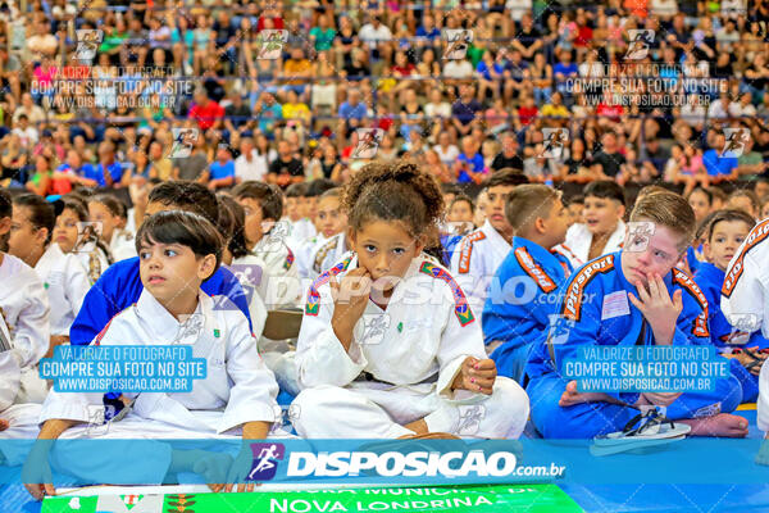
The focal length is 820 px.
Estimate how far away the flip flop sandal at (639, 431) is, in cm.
228.3
